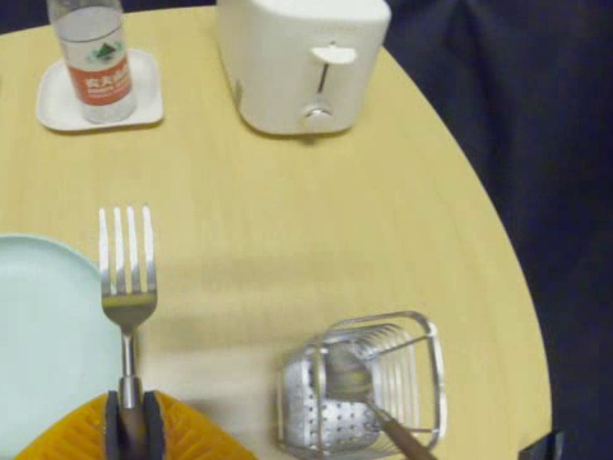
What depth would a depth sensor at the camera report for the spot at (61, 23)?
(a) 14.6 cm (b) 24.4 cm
(b) 24.4 cm
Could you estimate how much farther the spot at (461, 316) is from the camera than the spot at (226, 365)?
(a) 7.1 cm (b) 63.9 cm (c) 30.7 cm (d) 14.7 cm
(a) 7.1 cm
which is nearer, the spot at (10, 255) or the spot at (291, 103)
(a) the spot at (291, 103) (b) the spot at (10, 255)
(b) the spot at (10, 255)
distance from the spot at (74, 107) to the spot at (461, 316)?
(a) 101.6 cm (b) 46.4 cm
(b) 46.4 cm
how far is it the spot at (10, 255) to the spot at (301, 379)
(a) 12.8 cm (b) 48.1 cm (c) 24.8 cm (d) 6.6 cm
(c) 24.8 cm
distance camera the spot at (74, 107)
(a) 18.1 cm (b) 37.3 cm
(b) 37.3 cm
